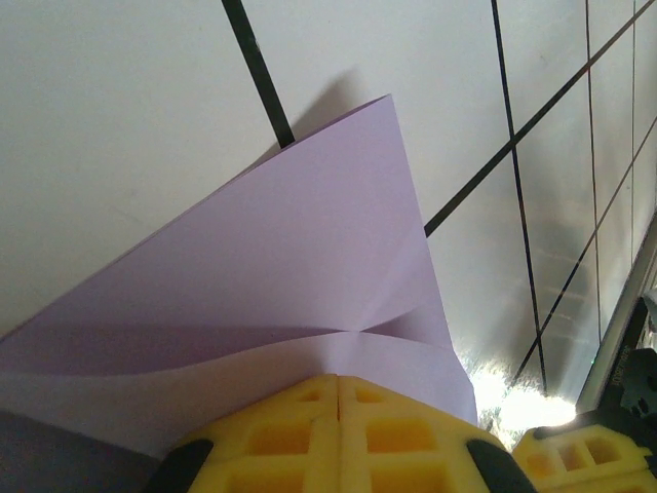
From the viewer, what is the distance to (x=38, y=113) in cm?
5.2

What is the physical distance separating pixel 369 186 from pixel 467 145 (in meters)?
0.053

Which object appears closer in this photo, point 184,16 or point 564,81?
point 184,16

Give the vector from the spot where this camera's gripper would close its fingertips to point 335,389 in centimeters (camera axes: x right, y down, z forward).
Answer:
(0.0, -0.6, -1.2)

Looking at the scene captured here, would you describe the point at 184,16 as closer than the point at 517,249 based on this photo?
Yes

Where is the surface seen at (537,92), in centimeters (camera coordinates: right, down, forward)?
(8.6, -6.4, 16.4)

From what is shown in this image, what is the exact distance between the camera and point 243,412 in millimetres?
73

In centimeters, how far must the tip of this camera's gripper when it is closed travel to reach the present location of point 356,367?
0.9

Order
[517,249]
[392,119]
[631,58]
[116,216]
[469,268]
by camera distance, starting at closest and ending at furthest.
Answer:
[116,216], [392,119], [469,268], [517,249], [631,58]

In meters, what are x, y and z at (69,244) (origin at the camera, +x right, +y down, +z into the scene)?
(-0.036, -0.001, 0.056)

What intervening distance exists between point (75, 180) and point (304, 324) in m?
0.049

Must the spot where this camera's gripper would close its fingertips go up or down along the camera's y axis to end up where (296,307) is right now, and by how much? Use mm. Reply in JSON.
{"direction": "up", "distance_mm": 22}

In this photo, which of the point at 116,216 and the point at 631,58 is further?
the point at 631,58

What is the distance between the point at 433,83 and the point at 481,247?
6.1 centimetres

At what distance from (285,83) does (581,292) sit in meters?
0.238

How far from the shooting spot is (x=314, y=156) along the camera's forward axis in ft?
0.270

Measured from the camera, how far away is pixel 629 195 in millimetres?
312

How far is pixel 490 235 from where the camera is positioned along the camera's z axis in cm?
14.8

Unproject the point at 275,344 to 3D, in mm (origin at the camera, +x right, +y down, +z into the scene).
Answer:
(-10, 19, 80)

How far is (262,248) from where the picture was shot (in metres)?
0.076

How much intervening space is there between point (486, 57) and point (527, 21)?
0.038 metres

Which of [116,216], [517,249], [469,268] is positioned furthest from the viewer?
[517,249]

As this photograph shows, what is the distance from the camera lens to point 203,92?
6.7 cm

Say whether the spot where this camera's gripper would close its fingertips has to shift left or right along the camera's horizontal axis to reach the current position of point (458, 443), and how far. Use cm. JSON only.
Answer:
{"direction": "right", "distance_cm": 1.9}

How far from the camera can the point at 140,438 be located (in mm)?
64

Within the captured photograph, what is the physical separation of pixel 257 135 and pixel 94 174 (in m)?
0.029

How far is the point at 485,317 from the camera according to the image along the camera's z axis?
153 mm
